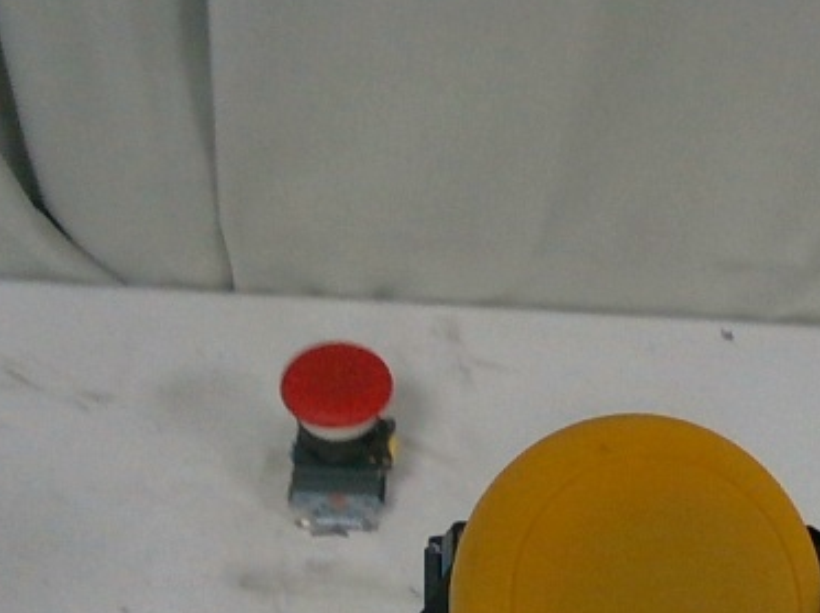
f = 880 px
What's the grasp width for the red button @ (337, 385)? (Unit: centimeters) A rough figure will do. 4
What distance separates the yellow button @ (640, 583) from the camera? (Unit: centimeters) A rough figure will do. 8
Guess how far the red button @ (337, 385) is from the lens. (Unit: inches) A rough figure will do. 12
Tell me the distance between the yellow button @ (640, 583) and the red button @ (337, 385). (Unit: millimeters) 238
